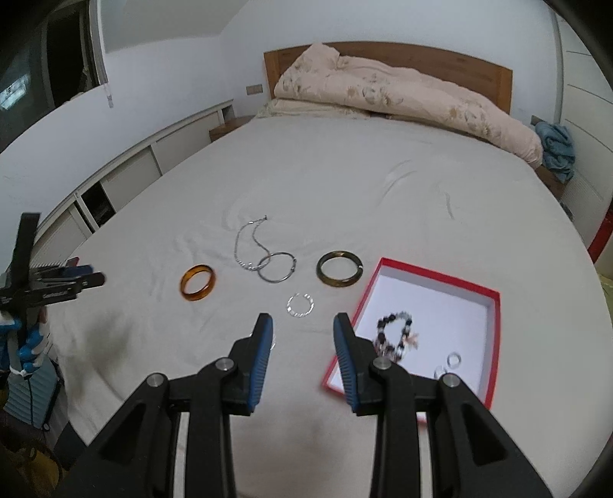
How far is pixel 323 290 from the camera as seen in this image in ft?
1.183

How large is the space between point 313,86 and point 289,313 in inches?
53.58

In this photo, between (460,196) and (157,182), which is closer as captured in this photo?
(460,196)

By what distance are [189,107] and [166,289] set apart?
5.531 feet

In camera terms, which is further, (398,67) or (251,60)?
(251,60)

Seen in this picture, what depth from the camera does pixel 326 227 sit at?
18.31 inches

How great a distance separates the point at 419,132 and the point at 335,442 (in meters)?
1.179

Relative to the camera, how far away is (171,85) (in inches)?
45.23

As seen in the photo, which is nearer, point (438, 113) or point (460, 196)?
point (460, 196)

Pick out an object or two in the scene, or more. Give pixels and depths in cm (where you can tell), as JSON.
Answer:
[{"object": "wooden headboard", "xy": [460, 61]}, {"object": "silver chain necklace", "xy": [249, 245]}, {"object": "folded beige duvet", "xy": [402, 96], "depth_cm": 92.8}, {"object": "thin silver hoop", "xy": [277, 267]}, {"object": "dark olive bangle", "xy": [339, 269]}, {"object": "beaded bracelet", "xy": [395, 337]}]

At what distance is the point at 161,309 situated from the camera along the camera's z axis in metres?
0.364

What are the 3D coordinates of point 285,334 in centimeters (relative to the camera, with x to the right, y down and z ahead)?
(-2.6, 10.7, 31.5)

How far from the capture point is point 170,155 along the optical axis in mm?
1429

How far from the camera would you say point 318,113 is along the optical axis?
47.15 inches

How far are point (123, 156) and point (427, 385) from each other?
1685mm

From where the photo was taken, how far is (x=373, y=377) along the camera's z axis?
0.238 feet

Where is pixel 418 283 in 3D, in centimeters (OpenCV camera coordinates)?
(17.9, 4.1, 33.3)

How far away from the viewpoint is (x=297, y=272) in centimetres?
39.3
